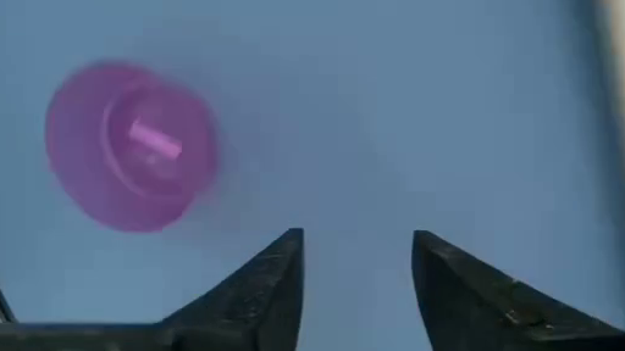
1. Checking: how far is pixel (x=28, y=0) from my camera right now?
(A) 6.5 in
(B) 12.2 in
B
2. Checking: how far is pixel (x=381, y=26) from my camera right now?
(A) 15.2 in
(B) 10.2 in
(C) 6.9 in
B
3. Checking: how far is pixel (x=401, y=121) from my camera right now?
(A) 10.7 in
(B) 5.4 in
A
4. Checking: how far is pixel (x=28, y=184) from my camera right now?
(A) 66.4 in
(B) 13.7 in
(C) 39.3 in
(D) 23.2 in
B
